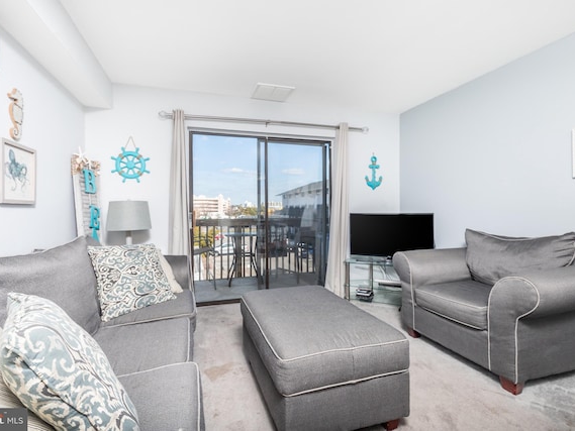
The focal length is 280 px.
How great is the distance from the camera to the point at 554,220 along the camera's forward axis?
93.3 inches

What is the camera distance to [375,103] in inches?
143

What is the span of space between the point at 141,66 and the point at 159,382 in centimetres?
271

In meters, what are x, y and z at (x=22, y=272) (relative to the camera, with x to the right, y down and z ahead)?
(-1.20, 0.26, 1.26)

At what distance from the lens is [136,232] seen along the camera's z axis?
307cm

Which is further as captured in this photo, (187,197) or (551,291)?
(187,197)

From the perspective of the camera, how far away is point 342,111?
12.4 feet

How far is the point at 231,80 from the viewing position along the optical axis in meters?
2.92

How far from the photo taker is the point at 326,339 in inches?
53.9

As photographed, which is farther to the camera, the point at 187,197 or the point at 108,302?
the point at 187,197

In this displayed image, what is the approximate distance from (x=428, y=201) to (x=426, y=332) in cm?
180

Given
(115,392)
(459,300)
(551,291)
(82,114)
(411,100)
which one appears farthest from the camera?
(411,100)

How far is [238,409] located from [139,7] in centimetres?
258

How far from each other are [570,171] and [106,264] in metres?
3.50

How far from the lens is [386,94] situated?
335 centimetres

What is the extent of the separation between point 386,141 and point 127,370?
12.8 feet

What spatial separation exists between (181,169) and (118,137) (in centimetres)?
72

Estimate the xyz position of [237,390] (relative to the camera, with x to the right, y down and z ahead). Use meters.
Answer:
(-0.31, 1.07, 1.73)

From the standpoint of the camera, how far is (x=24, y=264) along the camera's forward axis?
129 cm

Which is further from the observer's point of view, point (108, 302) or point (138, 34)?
point (138, 34)

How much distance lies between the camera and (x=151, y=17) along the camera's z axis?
1960 millimetres

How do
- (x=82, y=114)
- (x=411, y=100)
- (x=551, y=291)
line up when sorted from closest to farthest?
(x=551, y=291), (x=82, y=114), (x=411, y=100)

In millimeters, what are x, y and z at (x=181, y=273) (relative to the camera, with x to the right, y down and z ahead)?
(-900, 488, 2376)
